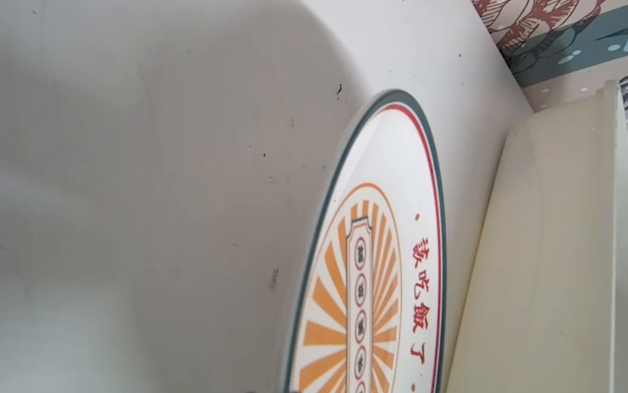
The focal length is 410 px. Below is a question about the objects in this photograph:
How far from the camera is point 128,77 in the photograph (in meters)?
0.122

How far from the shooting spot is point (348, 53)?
0.223 meters

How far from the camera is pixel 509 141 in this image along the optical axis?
0.423 metres

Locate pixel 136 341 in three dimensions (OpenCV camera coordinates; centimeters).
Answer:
(-5.4, 4.1, 12.2)

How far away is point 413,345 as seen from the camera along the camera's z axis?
0.216 metres

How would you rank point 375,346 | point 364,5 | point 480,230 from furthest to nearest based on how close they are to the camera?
point 480,230 → point 364,5 → point 375,346

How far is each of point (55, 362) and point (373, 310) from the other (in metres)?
0.118

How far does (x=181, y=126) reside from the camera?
13.7cm

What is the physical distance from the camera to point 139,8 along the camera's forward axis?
4.94 inches

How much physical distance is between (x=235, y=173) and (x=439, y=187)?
4.37 inches

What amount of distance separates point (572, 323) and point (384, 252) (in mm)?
152

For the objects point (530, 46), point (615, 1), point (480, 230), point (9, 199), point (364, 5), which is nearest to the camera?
point (9, 199)

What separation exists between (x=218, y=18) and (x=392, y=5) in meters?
0.152

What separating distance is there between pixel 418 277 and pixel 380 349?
0.044 metres

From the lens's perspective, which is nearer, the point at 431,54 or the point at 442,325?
the point at 442,325

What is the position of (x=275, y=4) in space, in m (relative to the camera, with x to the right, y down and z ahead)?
(-0.017, -0.079, 0.178)

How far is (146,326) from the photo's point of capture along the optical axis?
0.410 ft

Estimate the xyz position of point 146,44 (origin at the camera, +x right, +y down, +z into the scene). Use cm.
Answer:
(-5.5, -4.6, 12.7)

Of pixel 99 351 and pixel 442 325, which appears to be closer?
pixel 99 351

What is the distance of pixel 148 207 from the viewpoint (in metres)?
0.126

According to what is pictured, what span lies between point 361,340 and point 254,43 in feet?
0.394

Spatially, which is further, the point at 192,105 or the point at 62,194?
the point at 192,105

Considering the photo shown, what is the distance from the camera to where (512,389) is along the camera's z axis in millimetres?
263
